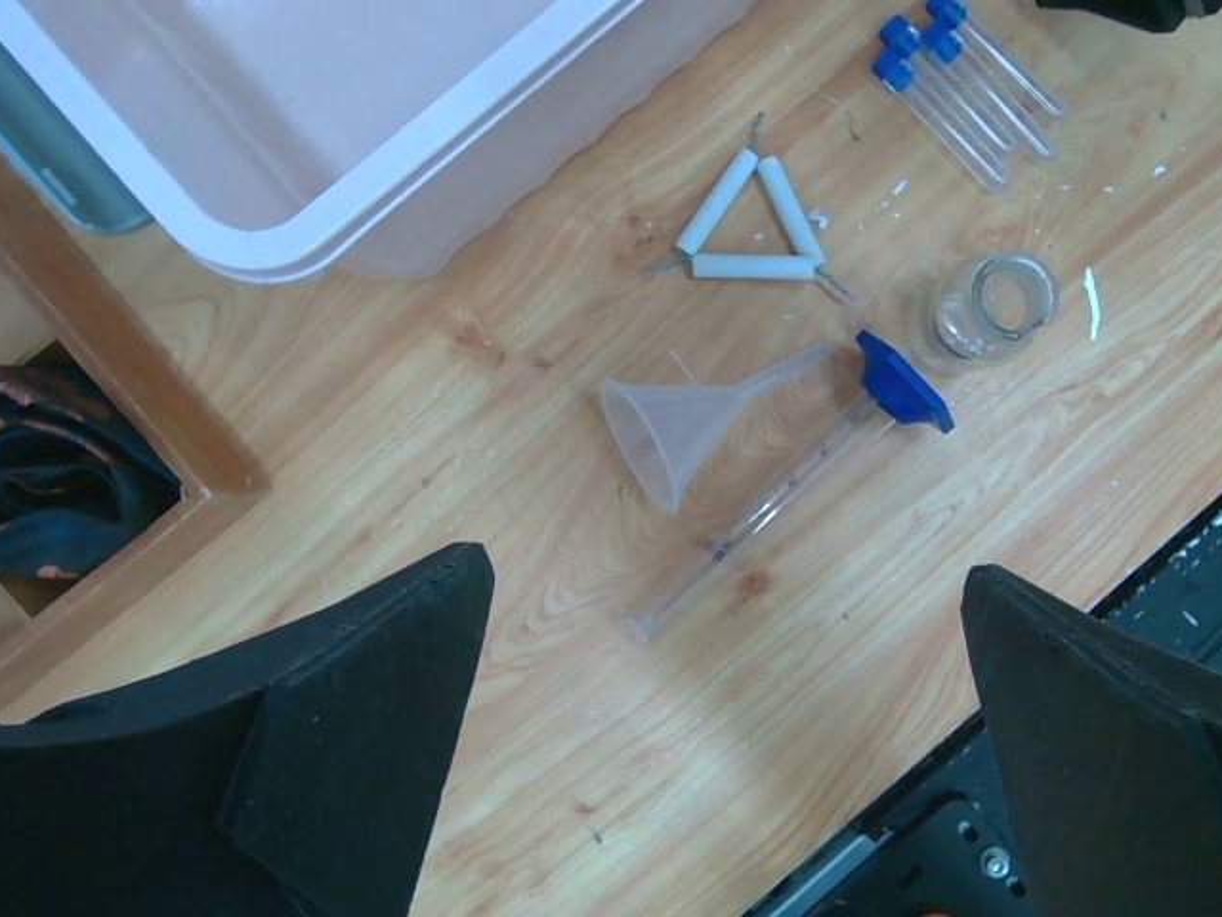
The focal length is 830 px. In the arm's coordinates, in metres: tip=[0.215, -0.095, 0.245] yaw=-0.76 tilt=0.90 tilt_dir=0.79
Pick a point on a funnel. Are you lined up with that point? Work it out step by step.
Funnel: pixel (669, 421)
Where the gripper would land, going straight down: (717, 521)
Gap right in the picture ~ -0.021 m
Gap up in the picture ~ 0.044 m
Picture right, in the arm's axes = (cos(yaw), sin(yaw)) = (cos(-0.76), sin(-0.76)) = (0.725, -0.689)
Picture up, in the arm's axes = (-sin(yaw), cos(yaw)) = (0.689, 0.725)
Move = gap right * picture right + gap up * picture up = -0.021 * (0.725, -0.689) + 0.044 * (0.689, 0.725) = (0.015, 0.046) m
Target = tip + move = (0.215, -0.095) + (0.015, 0.046) = (0.230, -0.049) m
Distance to move = sqrt(0.015**2 + 0.046**2) = 0.048 m
Lined up (within 0.02 m)? 0.048 >= 0.02, so no
